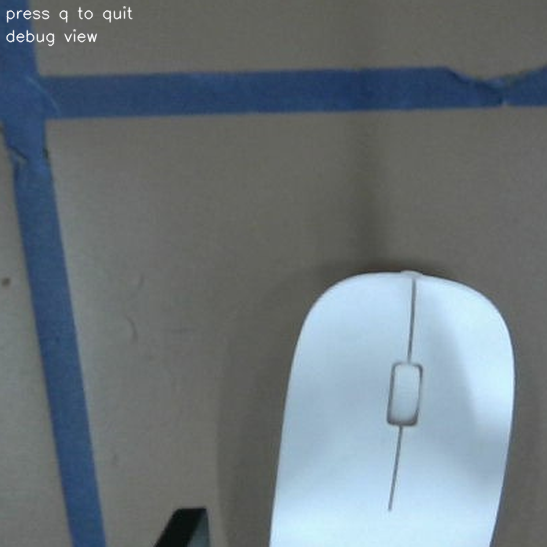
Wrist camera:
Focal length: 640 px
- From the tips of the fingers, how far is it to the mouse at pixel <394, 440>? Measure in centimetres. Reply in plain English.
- It's 1.9cm.
